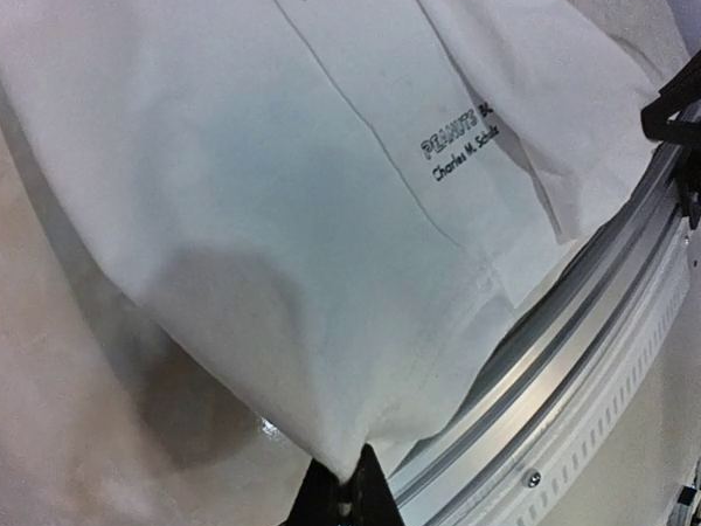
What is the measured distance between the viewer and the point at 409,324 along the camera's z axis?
0.146 m

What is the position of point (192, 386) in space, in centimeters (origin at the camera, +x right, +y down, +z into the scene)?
(-5.1, 4.0, 11.7)

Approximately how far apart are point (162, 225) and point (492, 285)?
131 millimetres

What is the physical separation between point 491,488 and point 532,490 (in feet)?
0.134

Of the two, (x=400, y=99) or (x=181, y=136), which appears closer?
(x=181, y=136)

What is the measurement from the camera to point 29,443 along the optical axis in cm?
9.2

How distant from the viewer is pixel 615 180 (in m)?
0.176

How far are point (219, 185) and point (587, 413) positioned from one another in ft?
0.808

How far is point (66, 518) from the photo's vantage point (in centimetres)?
9.5

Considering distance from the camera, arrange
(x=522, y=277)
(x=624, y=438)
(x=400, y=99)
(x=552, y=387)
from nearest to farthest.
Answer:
(x=400, y=99), (x=522, y=277), (x=552, y=387), (x=624, y=438)

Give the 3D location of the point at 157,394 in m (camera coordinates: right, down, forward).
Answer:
(-0.061, 0.042, 0.112)

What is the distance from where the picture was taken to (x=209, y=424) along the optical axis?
0.392 ft

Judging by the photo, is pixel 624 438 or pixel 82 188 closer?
pixel 82 188

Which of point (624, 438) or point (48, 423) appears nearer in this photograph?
point (48, 423)

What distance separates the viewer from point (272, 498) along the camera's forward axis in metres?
0.067

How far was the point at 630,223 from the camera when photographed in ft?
0.766

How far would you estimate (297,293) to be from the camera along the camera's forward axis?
0.423 feet

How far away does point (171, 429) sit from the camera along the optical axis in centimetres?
11.4

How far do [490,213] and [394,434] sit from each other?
0.099 meters

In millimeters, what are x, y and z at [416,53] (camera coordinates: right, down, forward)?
(28, -87, 149)

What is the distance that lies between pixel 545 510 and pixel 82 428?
0.842 ft

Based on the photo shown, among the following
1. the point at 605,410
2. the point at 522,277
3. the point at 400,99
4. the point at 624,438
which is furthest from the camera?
the point at 624,438

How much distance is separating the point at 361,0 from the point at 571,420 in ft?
0.819
